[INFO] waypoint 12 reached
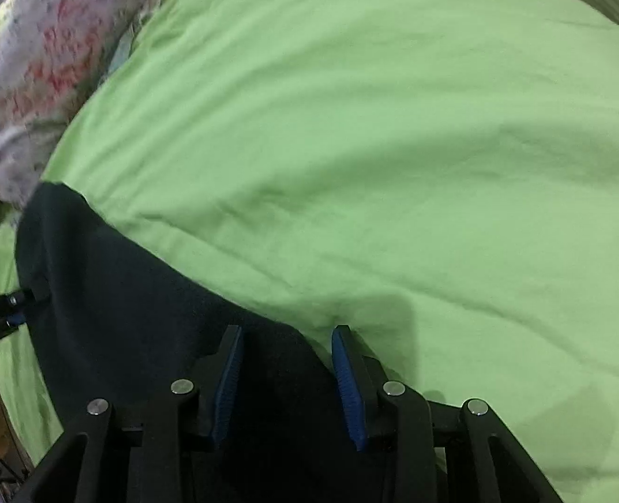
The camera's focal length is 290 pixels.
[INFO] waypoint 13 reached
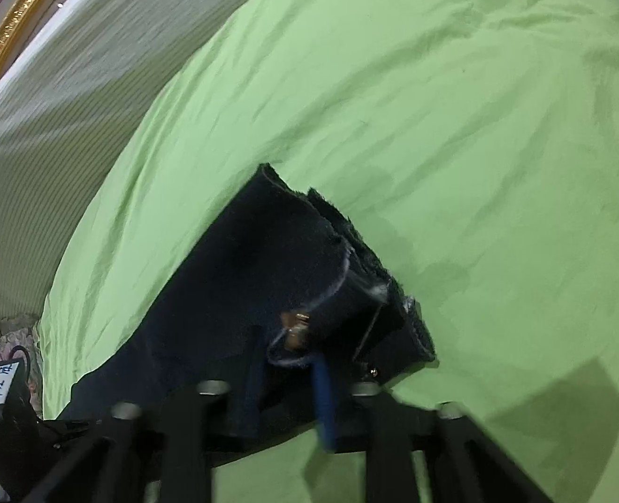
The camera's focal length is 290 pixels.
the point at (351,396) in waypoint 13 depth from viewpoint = 7.6 cm.
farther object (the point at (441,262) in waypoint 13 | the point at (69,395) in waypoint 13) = The point at (69,395) in waypoint 13.
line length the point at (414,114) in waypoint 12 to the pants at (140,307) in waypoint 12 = 16.7 cm.
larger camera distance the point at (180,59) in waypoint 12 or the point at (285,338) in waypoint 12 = The point at (180,59) in waypoint 12.
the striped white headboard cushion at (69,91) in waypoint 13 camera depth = 26.5 cm.
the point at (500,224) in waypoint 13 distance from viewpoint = 10.7 cm.
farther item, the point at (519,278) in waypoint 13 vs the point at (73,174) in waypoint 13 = The point at (73,174) in waypoint 13.
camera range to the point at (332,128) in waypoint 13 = 17.7 cm.
